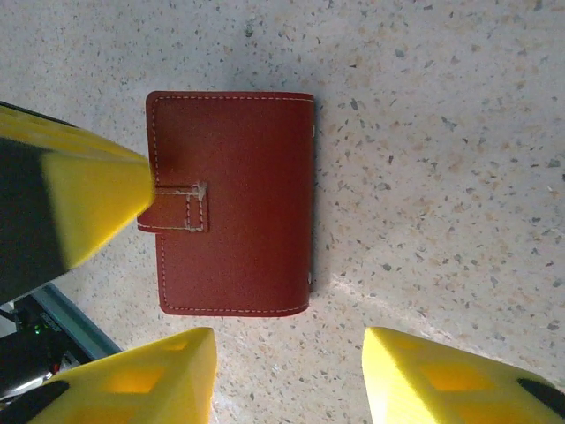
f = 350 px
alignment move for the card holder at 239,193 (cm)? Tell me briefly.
Go 2.2 cm to the left and 1.2 cm up.

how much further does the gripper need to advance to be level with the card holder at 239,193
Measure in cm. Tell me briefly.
7.7 cm.

